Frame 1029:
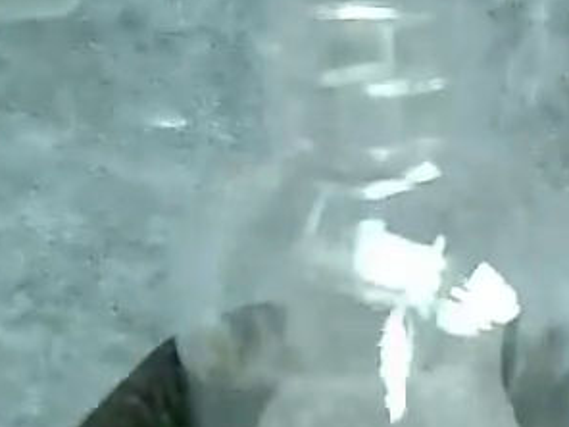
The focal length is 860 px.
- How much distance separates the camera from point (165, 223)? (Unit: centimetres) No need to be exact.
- The camera is 17 centimetres from point (165, 223).
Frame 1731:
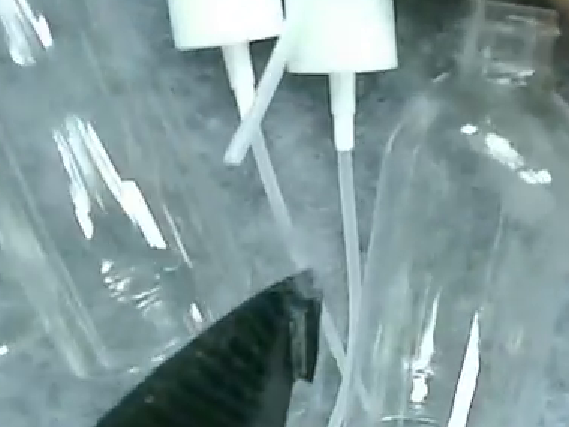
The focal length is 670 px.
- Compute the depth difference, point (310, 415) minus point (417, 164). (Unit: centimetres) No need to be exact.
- 3 centimetres farther.
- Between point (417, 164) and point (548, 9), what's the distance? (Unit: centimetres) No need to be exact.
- About 5 centimetres.
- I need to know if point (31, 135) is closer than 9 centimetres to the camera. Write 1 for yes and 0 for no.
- 0
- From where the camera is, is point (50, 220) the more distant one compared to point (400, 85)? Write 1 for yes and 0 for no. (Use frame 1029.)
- 1
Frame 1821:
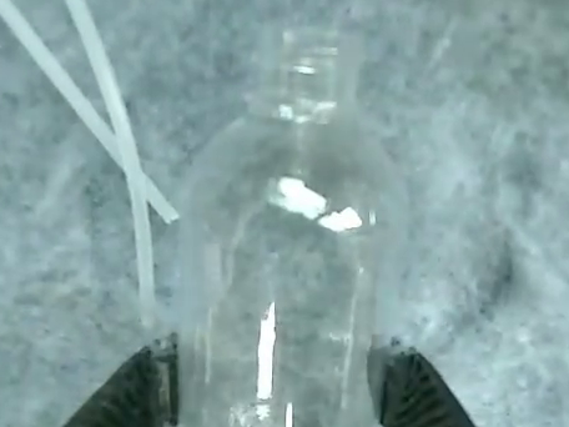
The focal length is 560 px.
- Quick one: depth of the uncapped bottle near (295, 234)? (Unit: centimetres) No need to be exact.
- About 11 centimetres from the camera.
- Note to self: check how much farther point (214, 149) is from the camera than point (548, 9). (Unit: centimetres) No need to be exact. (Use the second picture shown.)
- About 2 centimetres further away.
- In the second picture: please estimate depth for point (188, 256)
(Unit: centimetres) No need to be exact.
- Roughly 17 centimetres from the viewpoint.
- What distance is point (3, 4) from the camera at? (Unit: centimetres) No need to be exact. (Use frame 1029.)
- 16 centimetres or so.
